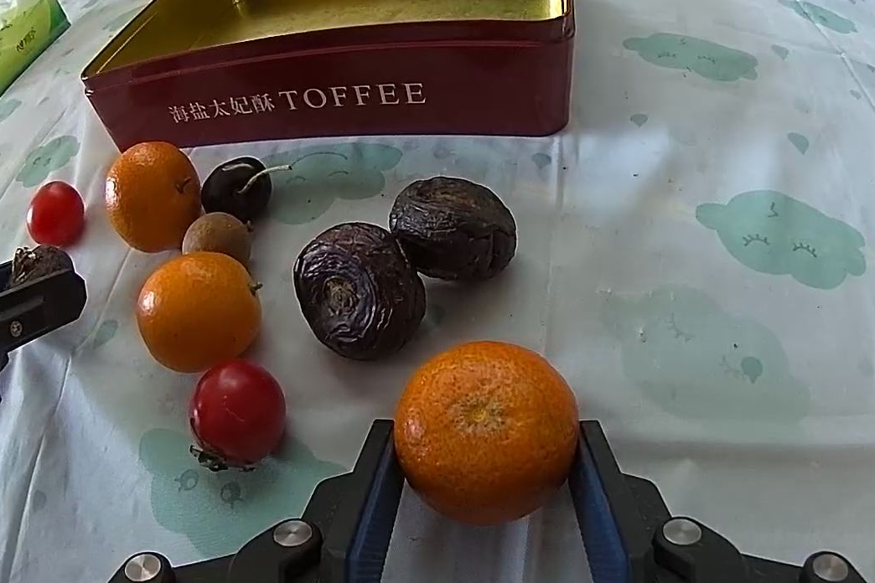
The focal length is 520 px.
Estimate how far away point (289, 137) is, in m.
0.201
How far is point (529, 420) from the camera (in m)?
0.102
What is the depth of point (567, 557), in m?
0.116
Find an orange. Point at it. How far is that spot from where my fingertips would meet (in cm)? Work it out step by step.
Where the fingertips would meet: at (489, 445), depth ≈ 12.9 cm
Orange: at (484, 420), depth ≈ 10.1 cm
Ahead = object depth - fingertip depth = 10.1 - 12.9 = -2.8 cm
Right of the fingertips ≈ -0.1 cm
Down from the fingertips ≈ -1.3 cm
Straight-line distance = sqrt(ahead^2 + right^2 + down^2) = sqrt((-2.8)^2 + (-0.1)^2 + (-1.3)^2) = 3.1 cm
